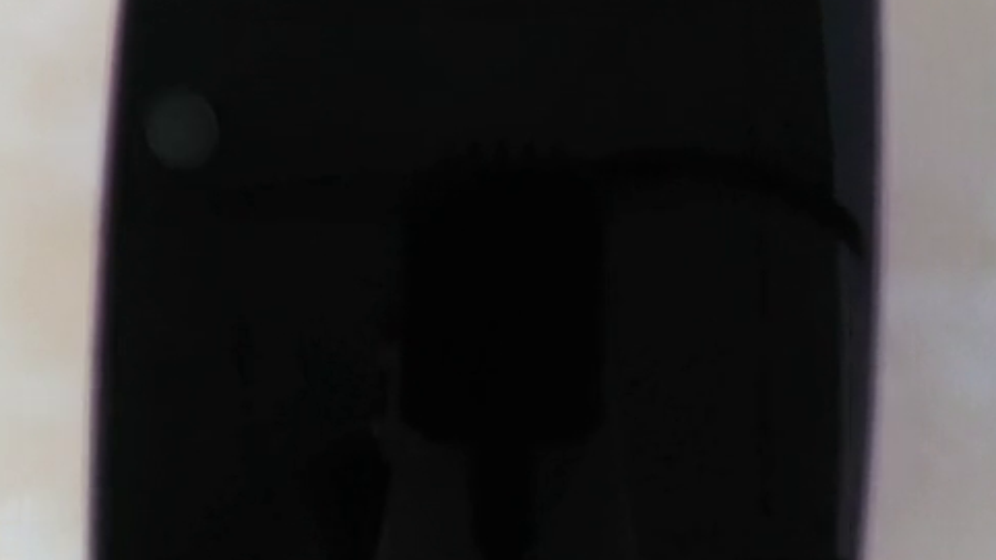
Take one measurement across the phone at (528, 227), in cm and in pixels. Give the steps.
Physical size ~ 6.9 cm
Edge pixels: (106, 220), (876, 234)
Size in the image = sqrt((876 - 106)**2 + (234 - 220)**2) = 770 px
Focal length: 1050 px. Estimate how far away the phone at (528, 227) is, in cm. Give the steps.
Distance = focal length * physical size / size in the image = 1050 * 6.9 / 770 = 9.4 cm
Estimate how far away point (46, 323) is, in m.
0.126
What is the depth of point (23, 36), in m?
0.130
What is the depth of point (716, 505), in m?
0.087
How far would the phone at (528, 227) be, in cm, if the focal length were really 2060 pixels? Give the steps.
Distance = focal length * physical size / size in the image = 2060 * 6.9 / 770 = 18.5 cm
